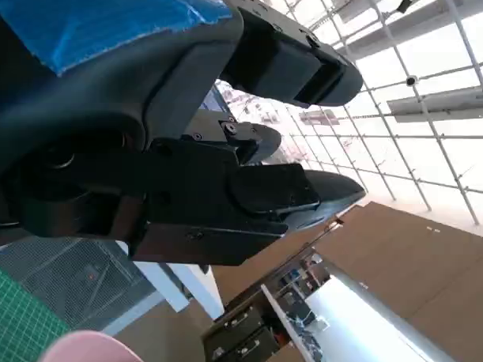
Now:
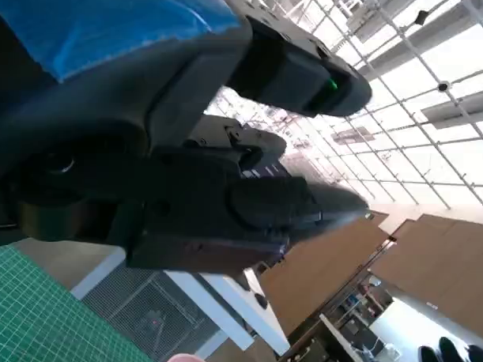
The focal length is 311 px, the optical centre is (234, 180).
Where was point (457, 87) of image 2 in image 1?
[423, 83]
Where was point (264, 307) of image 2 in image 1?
[205, 273]
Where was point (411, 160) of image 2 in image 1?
[369, 149]
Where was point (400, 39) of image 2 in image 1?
[380, 25]
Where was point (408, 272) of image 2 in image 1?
[348, 253]
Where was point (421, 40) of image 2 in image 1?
[400, 30]
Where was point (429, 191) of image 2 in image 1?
[380, 181]
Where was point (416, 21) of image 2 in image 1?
[398, 9]
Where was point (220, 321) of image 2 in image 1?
[157, 283]
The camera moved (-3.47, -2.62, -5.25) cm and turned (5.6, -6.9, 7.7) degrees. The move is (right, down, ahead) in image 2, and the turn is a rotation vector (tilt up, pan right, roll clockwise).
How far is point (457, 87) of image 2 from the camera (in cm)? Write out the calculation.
Same point in image 1: (423, 83)
Lens distortion: small
With the camera's turn undone = (423, 83) rotated by (-5.6, 6.9, -7.7) degrees = (457, 81)
Shift in y = 81 - 87 = -6 px, too small to triangulate
Depth ≈ 243.2 cm
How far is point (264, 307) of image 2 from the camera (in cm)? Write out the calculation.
Same point in image 1: (205, 273)
Lens distortion: small
With the camera's turn undone = (205, 273) rotated by (-5.6, 6.9, -7.7) degrees = (257, 308)
Shift in x = 257 - 264 = -7 px, too small to triangulate
Depth ≈ 126.0 cm
